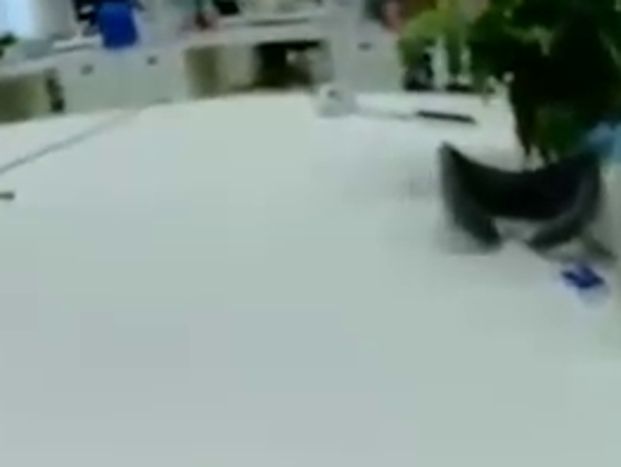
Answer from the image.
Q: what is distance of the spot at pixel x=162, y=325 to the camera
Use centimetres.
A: That's 37.9 centimetres.
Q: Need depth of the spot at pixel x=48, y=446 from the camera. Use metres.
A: Close to 0.262 metres.
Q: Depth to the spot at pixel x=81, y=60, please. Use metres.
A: 2.416 metres or so.
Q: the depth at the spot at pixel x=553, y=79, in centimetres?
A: I'd estimate 46.0 centimetres.
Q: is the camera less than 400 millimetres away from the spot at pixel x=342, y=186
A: No
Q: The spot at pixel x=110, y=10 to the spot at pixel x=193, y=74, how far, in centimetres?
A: I'd say 86.5 centimetres.
